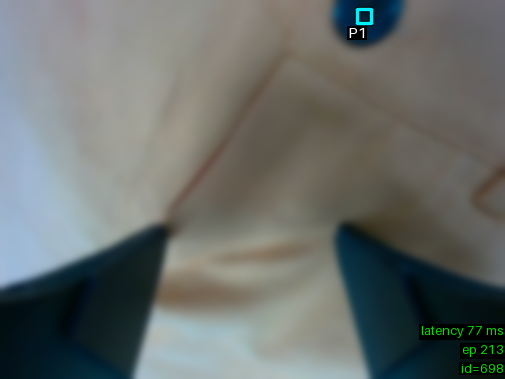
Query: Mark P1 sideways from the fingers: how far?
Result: For mark P1: 4cm right.
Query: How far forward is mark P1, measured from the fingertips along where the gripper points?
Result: Around 3cm forward.
